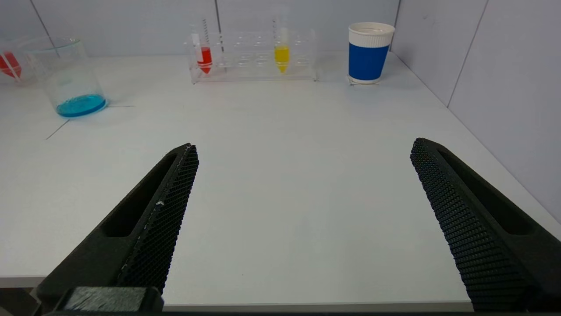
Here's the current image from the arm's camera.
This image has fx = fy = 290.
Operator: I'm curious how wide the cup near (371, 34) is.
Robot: Maybe 6.3 centimeters.
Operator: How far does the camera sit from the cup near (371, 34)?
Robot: It's roughly 46.0 centimeters from the lens.
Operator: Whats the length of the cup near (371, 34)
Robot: Maybe 10.9 centimeters.
